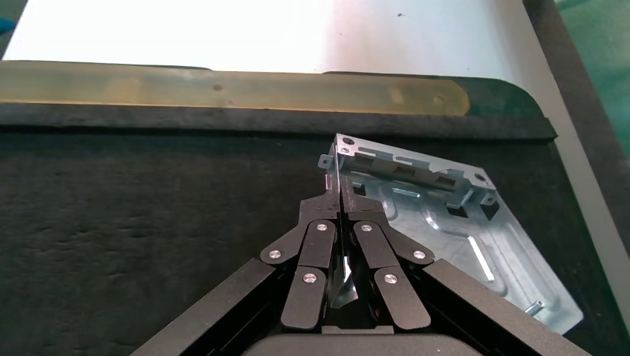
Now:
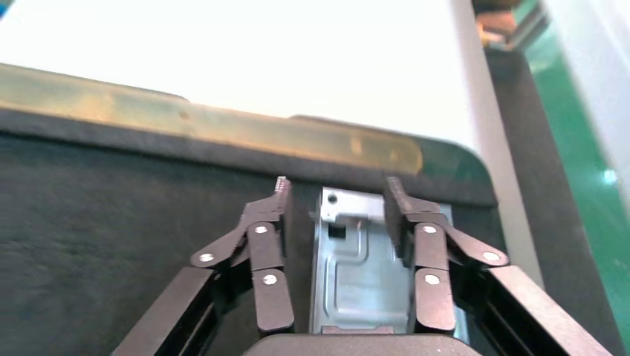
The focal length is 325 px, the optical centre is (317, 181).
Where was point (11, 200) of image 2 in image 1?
[69, 193]
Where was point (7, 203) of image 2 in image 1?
[66, 196]
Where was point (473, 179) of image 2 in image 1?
[524, 114]
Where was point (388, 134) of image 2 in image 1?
[427, 79]
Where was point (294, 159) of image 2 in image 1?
[336, 117]
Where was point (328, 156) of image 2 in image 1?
[370, 109]
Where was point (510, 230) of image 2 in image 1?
[569, 162]
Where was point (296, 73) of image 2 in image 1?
[318, 30]
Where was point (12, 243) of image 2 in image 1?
[79, 233]
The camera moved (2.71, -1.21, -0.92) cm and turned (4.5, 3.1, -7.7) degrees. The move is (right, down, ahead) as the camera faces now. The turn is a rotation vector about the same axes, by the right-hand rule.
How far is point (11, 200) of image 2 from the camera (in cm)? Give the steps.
Match in image 1: (69, 193)
Lens distortion: small
Without the rotation = (69, 193) rotated by (-4.5, -3.1, 7.7) degrees = (38, 183)
Shift in x = 38 - 11 = 27 px
Pixels from centre = 38 - 317 = -279 px
Depth = (focal length · move right - pixels from centre · move ahead) / shift = (325 · 2.71 - (-279) · (-0.92)) / 27 = (880.75 - 256.68) / 27 = 624.07 / 27 = 23.1 cm
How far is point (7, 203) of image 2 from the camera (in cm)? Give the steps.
Match in image 1: (66, 196)
Lens distortion: small
Without the rotation = (66, 196) rotated by (-4.5, -3.1, 7.7) degrees = (34, 186)
Shift in x = 34 - 7 = 27 px
Pixels from centre = 34 - 317 = -283 px
Depth = (focal length · move right - pixels from centre · move ahead) / shift = (325 · 2.71 - (-283) · (-0.92)) / 27 = (880.75 - 260.36) / 27 = 620.39 / 27 = 23.0 cm
